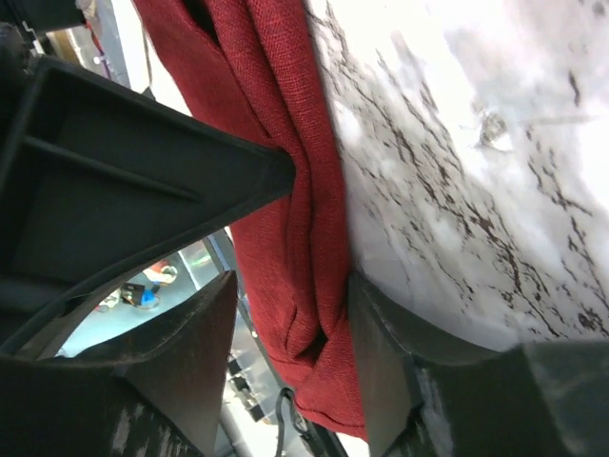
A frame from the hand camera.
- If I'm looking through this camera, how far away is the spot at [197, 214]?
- approximately 11.9 centimetres
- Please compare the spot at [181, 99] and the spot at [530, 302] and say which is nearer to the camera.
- the spot at [530, 302]
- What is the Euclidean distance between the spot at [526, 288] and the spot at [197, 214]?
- approximately 9.3 centimetres
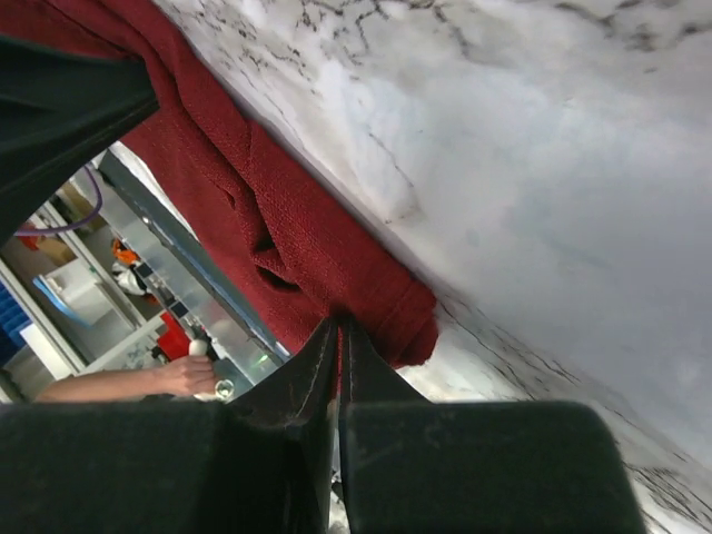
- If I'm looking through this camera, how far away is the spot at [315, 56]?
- approximately 9.8 centimetres
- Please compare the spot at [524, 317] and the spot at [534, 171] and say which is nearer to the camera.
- the spot at [534, 171]
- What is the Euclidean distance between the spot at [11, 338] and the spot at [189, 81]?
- approximately 250.2 centimetres
